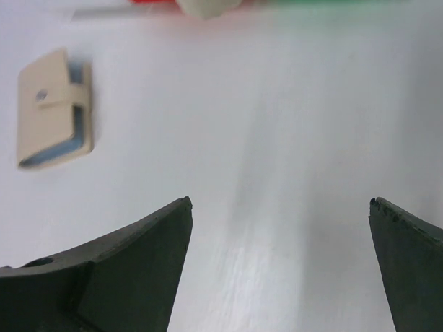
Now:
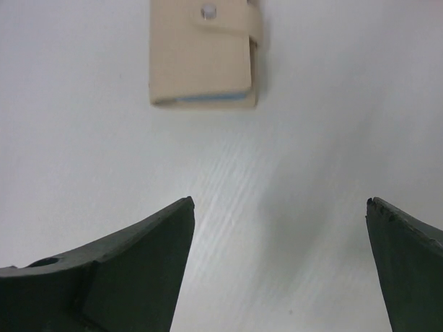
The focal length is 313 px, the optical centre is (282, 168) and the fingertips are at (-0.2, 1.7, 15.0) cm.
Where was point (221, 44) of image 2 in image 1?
[52, 113]
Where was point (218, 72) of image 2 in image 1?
[55, 132]
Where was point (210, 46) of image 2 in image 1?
[48, 117]
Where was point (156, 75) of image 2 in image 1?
[20, 146]
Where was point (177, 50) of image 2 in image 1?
[31, 125]
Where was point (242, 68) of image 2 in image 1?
[67, 124]
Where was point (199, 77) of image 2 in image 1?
[44, 139]
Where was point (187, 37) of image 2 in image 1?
[35, 115]
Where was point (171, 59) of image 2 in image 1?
[28, 133]
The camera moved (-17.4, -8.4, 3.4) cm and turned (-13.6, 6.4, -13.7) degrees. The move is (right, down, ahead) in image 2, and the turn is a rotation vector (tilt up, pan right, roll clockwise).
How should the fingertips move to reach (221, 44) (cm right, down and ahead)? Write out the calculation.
Same point in image 1: (52, 113)
Lens distortion: small
Without the rotation = (52, 113) rotated by (13.6, -6.4, 13.7) degrees = (-1, -49)
Disparity in x = -1 - 221 = -222 px
Pixels from centre = -1 - 282 = -283 px
Depth = (focal length * move right - pixels from centre * move ahead) / disparity = (313 * (-17.4) - (-283) * 3.4) / (-222) = (-5446.2 - (-962.2)) / (-222) = -4484 / (-222) = 20.2 cm
Right of the camera = (x - centre x) * depth / focal length = (221 - 282) * 20.2 / 313 = -3.9 cm
Down from the camera = (y - centre y) * depth / focal length = (44 - 168) * 20.2 / 313 = -8.0 cm
From the fingertips = (right, down, depth) - fingertips = (-3.9, -8.0, 20.2) - (-0.2, 1.7, 15.0) = (-3.7, -9.7, 5.2) cm
Between the fingers? no
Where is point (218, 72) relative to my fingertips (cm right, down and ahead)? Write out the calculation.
Same point in image 1: (55, 132)
Lens distortion: small
Without the rotation = (55, 132) rotated by (13.6, -6.4, 13.7) degrees = (2, -23)
Disparity in x = 2 - 218 = -216 px
Pixels from centre = 2 - 282 = -280 px
Depth = (focal length * move right - pixels from centre * move ahead) / disparity = (313 * (-17.4) - (-280) * 3.4) / (-216) = (-5446.2 - (-952)) / (-216) = -4494.2 / (-216) = 20.8 cm
Right of the camera = (x - centre x) * depth / focal length = (218 - 282) * 20.8 / 313 = -4.3 cm
Down from the camera = (y - centre y) * depth / focal length = (72 - 168) * 20.8 / 313 = -6.4 cm
From the fingertips = (right, down, depth) - fingertips = (-4.3, -6.4, 20.8) - (-0.2, 1.7, 15.0) = (-4.1, -8.1, 5.8) cm
Between the fingers? no
